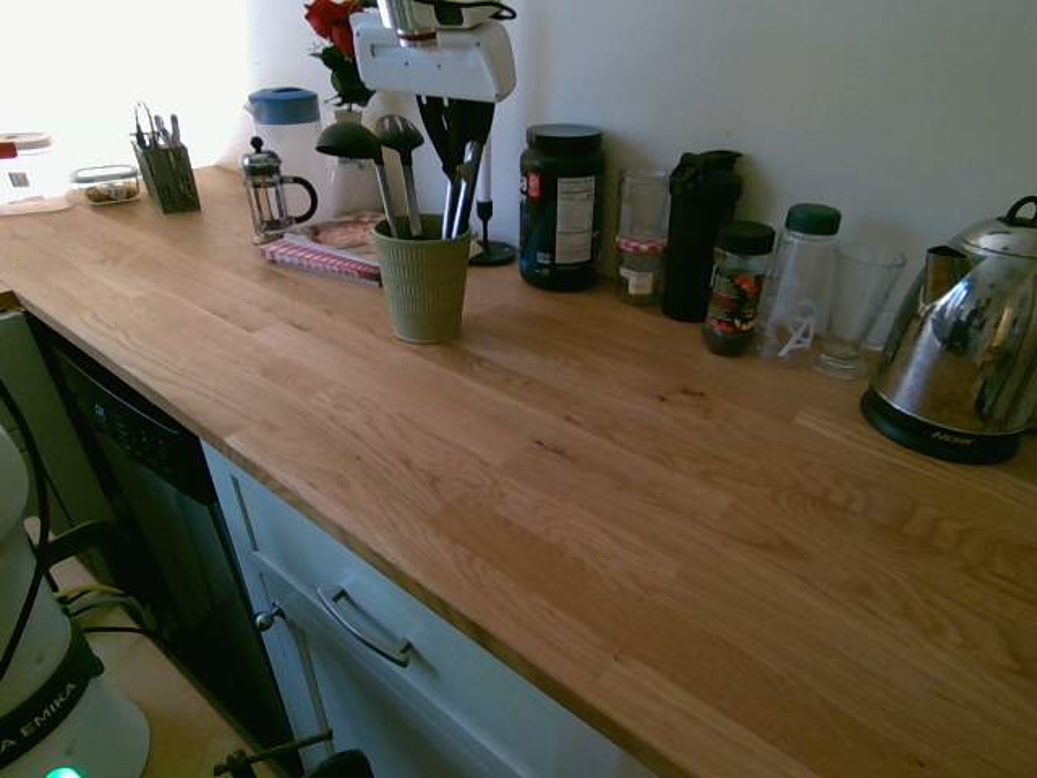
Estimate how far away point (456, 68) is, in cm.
69.3
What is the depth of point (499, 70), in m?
0.673
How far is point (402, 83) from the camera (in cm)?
74.1
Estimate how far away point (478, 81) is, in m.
0.689
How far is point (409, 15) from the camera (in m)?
0.650
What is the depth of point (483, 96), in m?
0.699
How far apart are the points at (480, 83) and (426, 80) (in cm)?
7.3
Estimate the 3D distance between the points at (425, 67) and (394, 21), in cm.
6.0
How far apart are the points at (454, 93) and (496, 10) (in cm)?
9.5
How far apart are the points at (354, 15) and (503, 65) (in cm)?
19.9
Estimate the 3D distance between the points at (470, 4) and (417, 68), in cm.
10.8
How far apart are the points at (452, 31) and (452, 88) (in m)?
0.069
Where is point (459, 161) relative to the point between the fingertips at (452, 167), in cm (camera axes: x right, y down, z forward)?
0.9, -0.6, -0.7
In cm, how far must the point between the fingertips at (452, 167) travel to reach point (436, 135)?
4.8
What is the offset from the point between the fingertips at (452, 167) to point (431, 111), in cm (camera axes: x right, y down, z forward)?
-1.9, -4.8, -5.7
